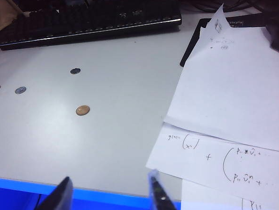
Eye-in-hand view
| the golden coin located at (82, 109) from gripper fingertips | 9 inches |
